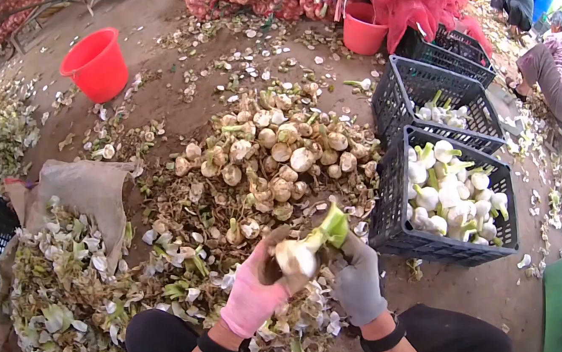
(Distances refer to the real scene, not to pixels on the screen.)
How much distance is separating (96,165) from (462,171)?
1.218 meters

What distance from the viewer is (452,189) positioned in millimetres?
598

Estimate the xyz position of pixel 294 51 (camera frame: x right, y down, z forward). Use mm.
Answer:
(63, -577, 1109)

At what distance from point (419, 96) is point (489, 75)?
506mm

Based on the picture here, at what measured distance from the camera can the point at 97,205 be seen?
690 millimetres

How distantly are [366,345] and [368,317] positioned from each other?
55mm

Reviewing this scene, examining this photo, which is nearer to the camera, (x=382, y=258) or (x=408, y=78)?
(x=382, y=258)

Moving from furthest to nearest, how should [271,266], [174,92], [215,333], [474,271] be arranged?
[174,92] > [474,271] > [271,266] > [215,333]

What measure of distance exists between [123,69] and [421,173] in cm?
119.5

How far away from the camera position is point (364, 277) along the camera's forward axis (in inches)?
11.40

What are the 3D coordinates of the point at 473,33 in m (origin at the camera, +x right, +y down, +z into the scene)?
(1.089, -0.817, 0.997)

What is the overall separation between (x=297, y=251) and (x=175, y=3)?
75.05 inches

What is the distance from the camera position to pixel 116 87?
0.924 m

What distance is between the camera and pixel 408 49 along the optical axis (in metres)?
1.071

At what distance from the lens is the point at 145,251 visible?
710 mm

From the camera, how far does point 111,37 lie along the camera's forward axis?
2.618 ft

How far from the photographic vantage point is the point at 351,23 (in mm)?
975

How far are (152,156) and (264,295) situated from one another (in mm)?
760

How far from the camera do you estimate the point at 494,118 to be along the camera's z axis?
2.372 ft

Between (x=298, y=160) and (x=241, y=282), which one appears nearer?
(x=241, y=282)

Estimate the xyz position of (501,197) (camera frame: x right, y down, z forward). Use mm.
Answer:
(657, 60, 566)

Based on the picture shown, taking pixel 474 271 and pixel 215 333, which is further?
pixel 474 271

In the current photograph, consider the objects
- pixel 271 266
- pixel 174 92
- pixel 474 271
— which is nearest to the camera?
pixel 271 266
